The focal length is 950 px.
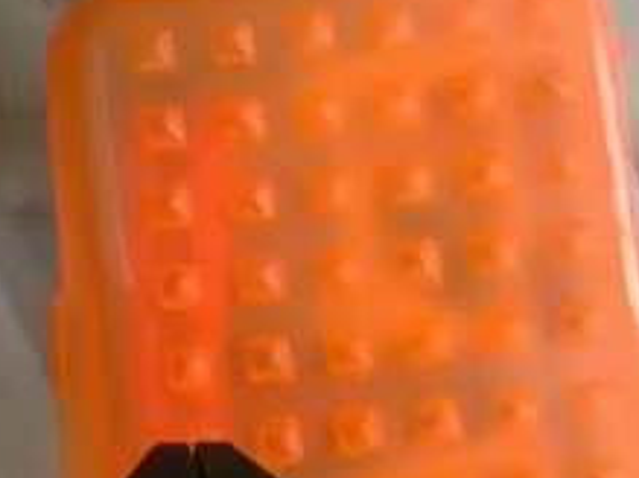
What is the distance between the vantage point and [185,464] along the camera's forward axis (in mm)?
95

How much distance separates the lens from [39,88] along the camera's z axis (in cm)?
25.8

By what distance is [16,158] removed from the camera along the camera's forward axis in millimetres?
253

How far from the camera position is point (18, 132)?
25.5 cm

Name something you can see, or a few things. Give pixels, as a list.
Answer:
- lid (369, 257)
